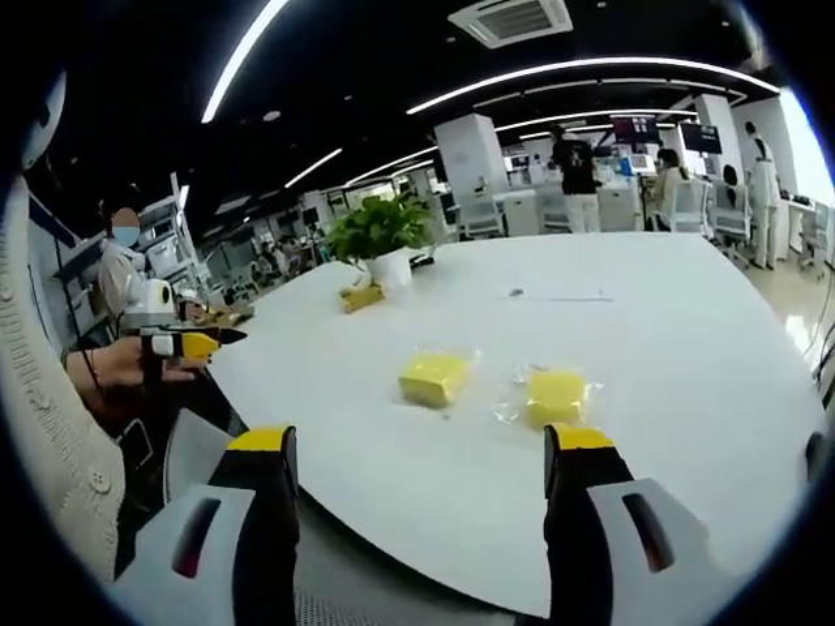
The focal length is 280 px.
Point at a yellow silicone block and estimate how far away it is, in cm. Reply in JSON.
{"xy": [433, 378], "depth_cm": 38.9}
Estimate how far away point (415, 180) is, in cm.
570.4
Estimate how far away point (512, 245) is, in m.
1.05
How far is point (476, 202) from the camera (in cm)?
339.3
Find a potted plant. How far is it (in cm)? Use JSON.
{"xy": [372, 235], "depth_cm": 78.2}
